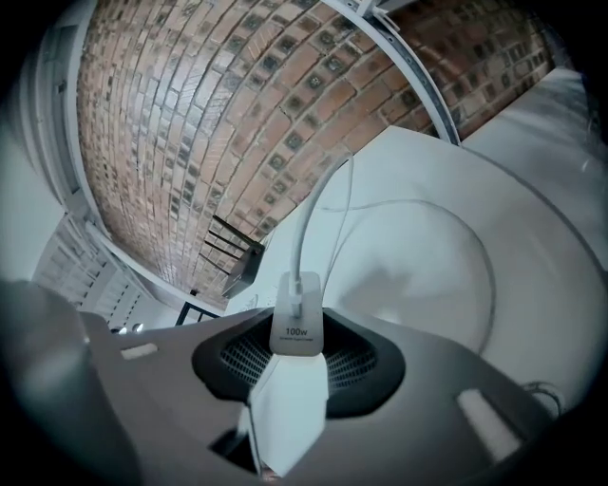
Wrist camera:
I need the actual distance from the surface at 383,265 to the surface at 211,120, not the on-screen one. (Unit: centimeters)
53.9 centimeters.
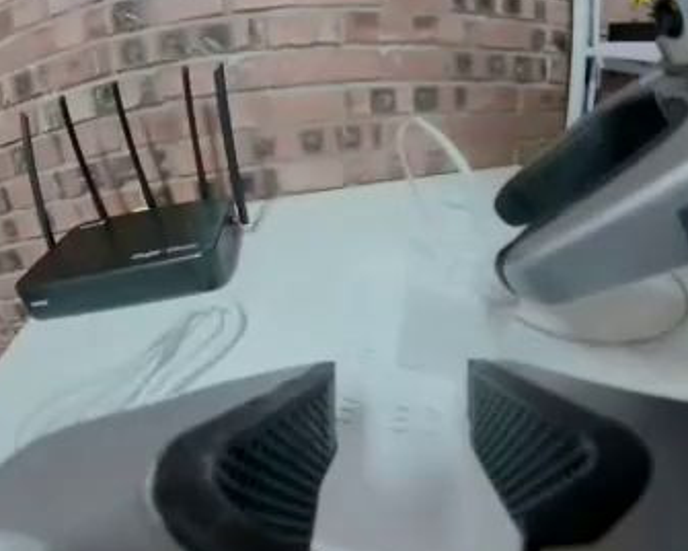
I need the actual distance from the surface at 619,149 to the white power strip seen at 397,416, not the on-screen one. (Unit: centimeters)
18.9 centimeters.
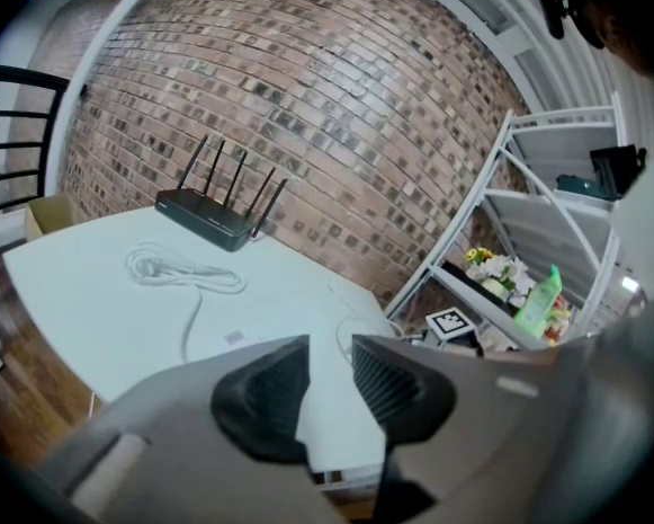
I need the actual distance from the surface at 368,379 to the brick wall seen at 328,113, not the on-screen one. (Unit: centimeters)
68.2 centimeters.
